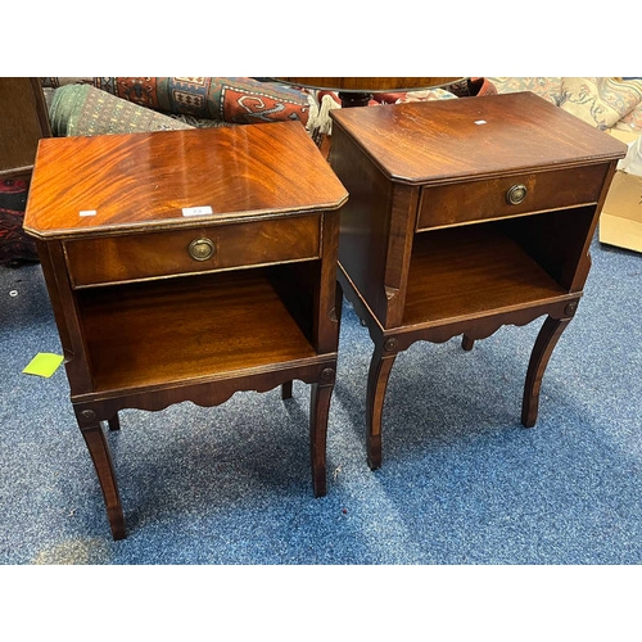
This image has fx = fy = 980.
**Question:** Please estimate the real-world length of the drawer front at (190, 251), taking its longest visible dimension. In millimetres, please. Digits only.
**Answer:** 335

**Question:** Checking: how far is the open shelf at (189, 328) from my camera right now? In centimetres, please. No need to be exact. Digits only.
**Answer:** 149

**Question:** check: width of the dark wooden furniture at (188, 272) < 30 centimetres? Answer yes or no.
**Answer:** no

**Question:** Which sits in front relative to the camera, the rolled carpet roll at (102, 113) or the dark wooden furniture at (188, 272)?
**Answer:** dark wooden furniture

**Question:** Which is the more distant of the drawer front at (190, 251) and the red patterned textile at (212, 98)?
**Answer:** red patterned textile

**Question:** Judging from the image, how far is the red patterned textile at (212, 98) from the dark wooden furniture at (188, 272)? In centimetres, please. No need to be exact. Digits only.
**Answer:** 90

